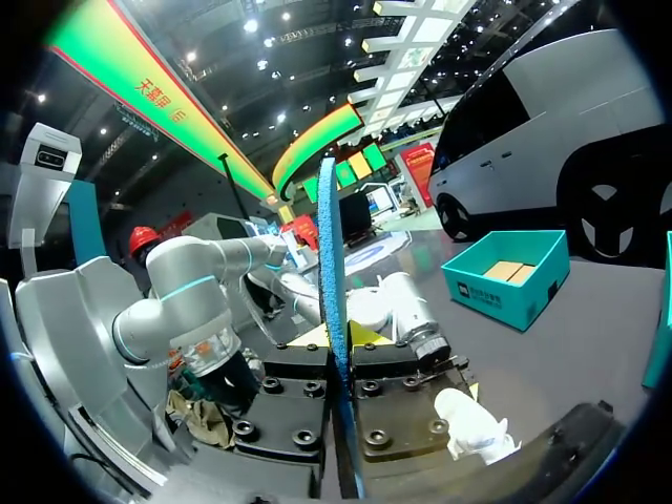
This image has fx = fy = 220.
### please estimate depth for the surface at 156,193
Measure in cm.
About 568.2 cm

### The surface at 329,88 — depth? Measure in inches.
About 225.1 in

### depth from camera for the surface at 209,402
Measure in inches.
About 44.7 in

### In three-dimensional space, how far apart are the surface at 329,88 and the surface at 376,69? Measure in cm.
About 160.6 cm

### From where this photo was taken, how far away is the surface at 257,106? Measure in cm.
About 525.9 cm

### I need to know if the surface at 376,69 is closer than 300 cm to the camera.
No

